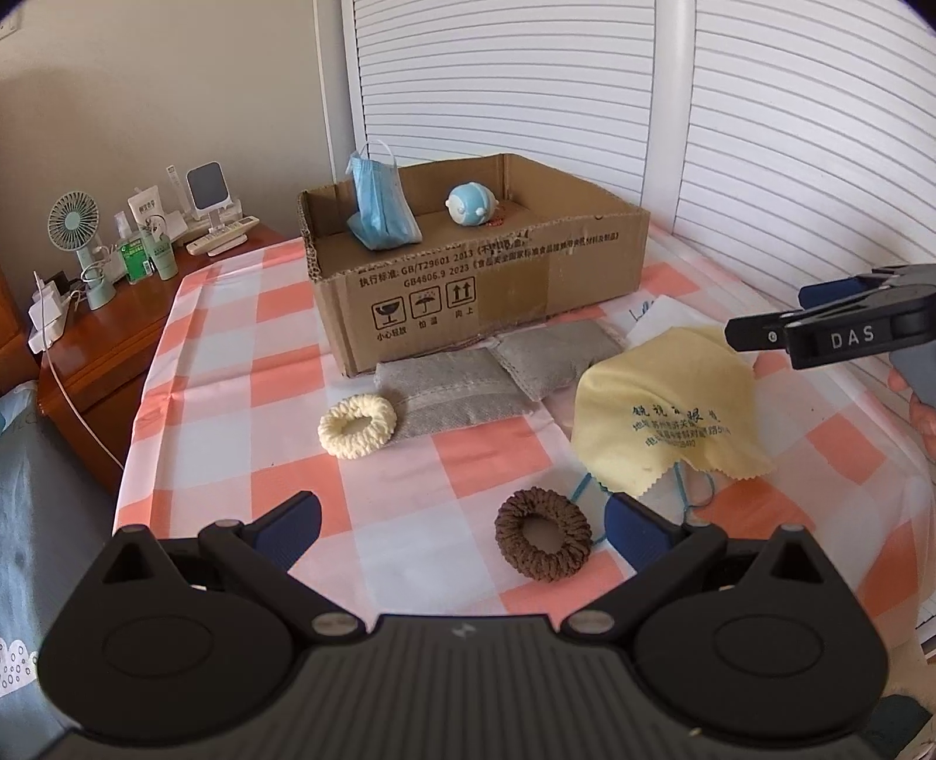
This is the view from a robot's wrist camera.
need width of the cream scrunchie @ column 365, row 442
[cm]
4.5
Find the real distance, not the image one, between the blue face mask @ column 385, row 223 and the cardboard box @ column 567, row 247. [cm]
17.9
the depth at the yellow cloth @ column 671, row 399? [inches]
8.7
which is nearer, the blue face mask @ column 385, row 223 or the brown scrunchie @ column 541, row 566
brown scrunchie
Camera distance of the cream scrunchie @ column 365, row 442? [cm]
23.1
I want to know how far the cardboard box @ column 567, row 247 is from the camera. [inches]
11.2
